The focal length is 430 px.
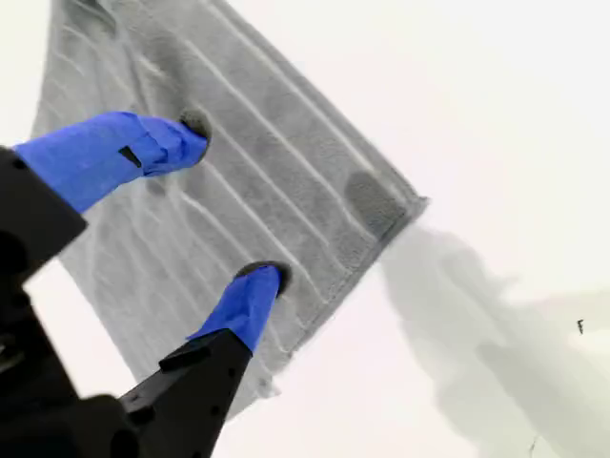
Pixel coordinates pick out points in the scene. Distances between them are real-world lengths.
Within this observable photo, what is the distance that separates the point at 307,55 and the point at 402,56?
0.04 metres

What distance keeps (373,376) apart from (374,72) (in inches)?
5.23

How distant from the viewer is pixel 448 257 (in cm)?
17.2

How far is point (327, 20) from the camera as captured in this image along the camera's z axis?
0.553 ft

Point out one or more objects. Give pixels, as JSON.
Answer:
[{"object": "towel", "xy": [286, 123]}]

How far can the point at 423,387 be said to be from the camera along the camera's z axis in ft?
0.61

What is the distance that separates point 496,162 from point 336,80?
0.07m

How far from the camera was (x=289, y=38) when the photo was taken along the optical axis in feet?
0.58

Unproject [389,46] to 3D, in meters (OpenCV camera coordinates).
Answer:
(0.030, -0.067, 0.160)

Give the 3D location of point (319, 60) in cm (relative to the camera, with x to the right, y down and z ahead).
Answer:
(0.4, -6.7, 17.3)

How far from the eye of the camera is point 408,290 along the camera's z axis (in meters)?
0.18

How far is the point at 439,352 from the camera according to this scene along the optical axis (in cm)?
18.0

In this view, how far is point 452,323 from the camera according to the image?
17.6 centimetres

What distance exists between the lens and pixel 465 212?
0.538ft
